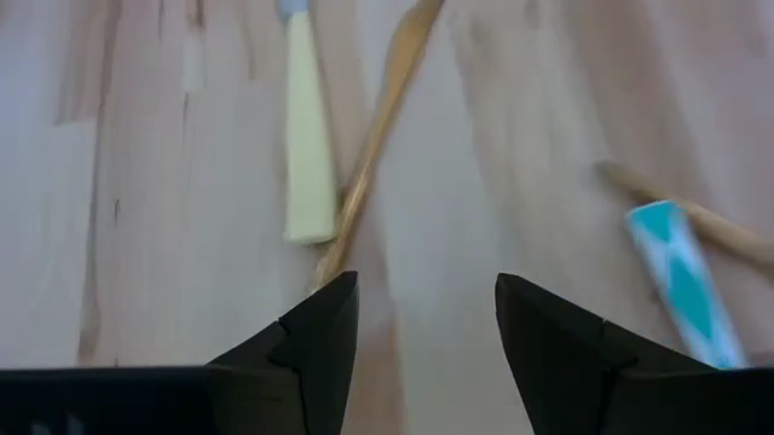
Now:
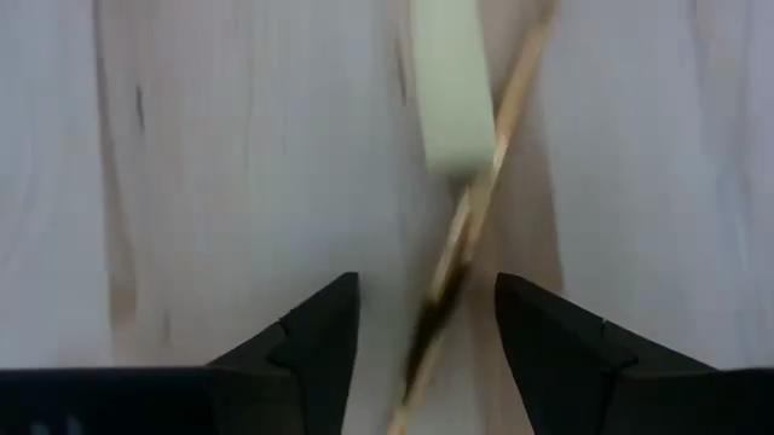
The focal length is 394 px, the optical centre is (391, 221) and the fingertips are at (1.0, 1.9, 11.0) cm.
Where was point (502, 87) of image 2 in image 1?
[347, 189]
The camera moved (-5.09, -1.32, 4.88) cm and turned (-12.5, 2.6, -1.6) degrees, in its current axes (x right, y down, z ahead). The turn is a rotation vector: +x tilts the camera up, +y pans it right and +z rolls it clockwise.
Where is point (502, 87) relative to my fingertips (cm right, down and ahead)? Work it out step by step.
Same point in image 1: (347, 189)
Lens distortion: small
Without the rotation = (347, 189) rotated by (12.5, -2.6, 1.6) degrees = (329, 97)
Shift in x = 329 - 502 = -173 px
Pixels from centre = 329 - 391 = -62 px
Depth = (focal length × move right - pixels from centre × move ahead) / shift = (394 × (-5.09) - (-62) × 4.88) / (-173) = (-2005.46 - (-302.56)) / (-173) = -1702.9 / (-173) = 9.8 cm
Right of the camera = (x - centre x) × depth / focal length = (502 - 391) × 9.8 / 394 = 2.8 cm
Down from the camera = (y - centre y) × depth / focal length = (87 - 221) × 9.8 / 394 = -3.3 cm
From the fingertips = (right, down, depth) - fingertips = (2.8, -3.3, 9.8) - (1.0, 1.9, 11.0) = (1.8, -5.2, -1.2) cm
Is that point where the fingertips would close? no
